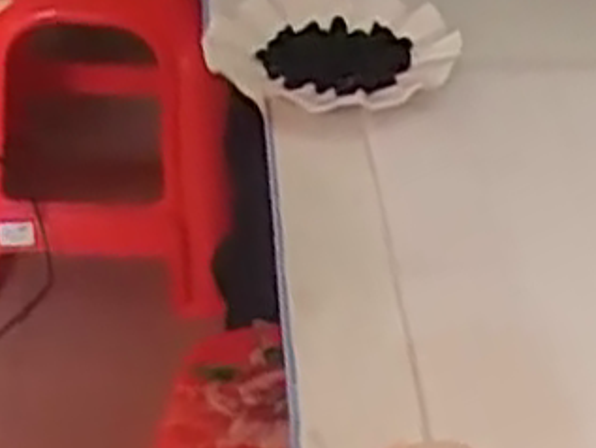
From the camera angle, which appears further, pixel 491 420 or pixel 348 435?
pixel 491 420

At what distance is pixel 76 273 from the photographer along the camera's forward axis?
1695 millimetres

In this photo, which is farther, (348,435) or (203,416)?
(203,416)

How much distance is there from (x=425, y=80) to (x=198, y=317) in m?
0.900

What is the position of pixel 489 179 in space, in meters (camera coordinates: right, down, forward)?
(0.130, -0.030, 0.889)

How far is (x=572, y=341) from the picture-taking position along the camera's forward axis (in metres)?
0.830

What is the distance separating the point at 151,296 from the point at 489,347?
93.8 centimetres

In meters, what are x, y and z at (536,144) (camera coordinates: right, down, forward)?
(0.164, -0.055, 0.897)

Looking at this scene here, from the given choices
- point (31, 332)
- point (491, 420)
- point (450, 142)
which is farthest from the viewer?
point (31, 332)

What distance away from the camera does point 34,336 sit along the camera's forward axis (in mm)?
1754

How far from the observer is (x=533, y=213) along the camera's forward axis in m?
0.874

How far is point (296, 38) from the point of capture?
998mm

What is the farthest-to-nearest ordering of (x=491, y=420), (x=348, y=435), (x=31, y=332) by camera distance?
(x=31, y=332) → (x=491, y=420) → (x=348, y=435)

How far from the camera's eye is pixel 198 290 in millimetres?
1869

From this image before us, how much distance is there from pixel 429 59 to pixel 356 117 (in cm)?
8.1

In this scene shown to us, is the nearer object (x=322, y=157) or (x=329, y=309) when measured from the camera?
(x=329, y=309)

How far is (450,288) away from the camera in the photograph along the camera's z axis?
85.4cm

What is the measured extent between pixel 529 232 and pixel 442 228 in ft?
0.188

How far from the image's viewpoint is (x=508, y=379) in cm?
82.8

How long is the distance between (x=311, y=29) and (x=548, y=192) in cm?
24.0

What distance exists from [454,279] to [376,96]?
14.7 cm

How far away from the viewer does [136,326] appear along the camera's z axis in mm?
1733

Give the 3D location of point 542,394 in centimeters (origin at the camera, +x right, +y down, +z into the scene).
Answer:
(15.2, 10.6, 81.9)
